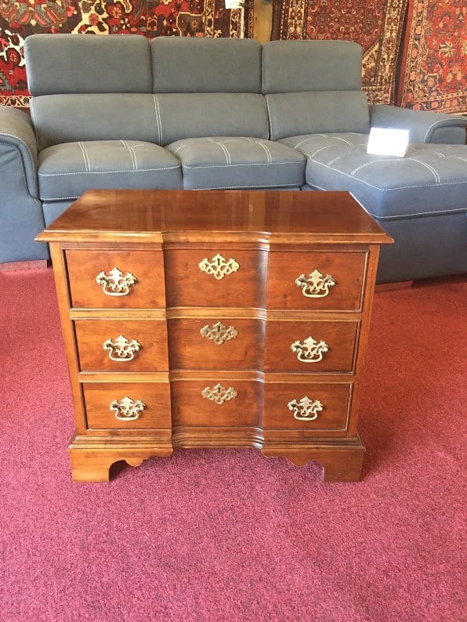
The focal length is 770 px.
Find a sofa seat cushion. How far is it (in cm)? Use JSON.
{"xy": [104, 168], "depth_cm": 312.9}
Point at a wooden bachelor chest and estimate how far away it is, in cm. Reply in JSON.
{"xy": [215, 322], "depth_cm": 204.2}
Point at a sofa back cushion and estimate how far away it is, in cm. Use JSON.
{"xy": [94, 117], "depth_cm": 356.5}
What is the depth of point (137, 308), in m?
2.014
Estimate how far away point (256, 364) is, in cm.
208.8
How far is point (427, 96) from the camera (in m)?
4.499
